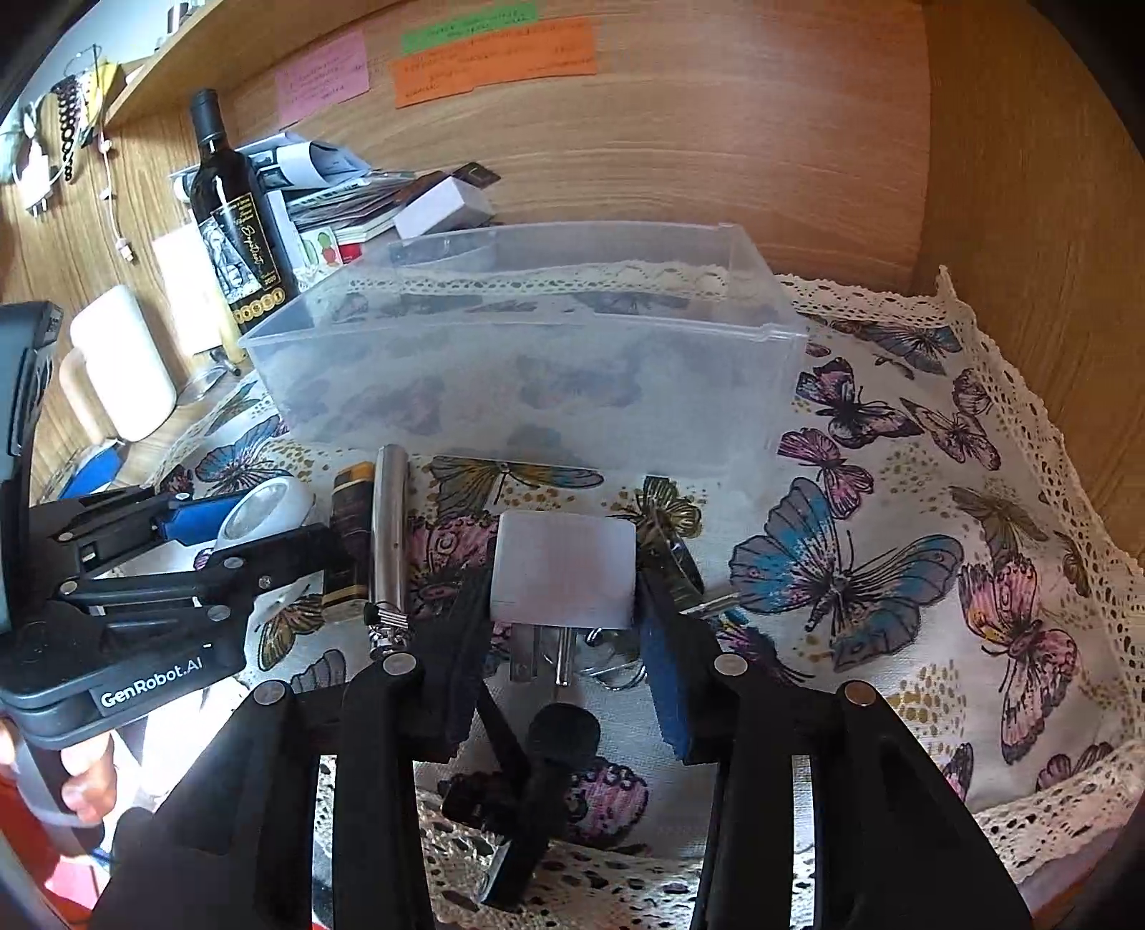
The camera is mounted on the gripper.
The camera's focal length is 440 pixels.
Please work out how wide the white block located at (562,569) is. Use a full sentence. To fit around the white block located at (562,569), the fingers should spread 3.5 centimetres.
